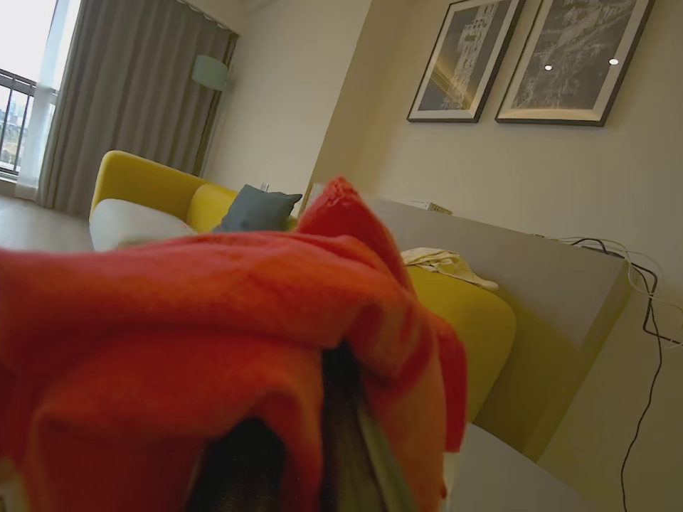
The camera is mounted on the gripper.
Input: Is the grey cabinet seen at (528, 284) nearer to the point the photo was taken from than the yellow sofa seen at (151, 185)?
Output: yes
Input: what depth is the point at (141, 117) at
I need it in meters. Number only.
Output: 2.629
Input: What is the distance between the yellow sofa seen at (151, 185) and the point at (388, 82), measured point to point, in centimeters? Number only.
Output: 154.8
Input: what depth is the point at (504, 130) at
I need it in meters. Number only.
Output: 1.369
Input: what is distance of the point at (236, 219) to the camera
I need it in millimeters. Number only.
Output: 1527
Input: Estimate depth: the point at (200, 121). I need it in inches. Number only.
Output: 114.8
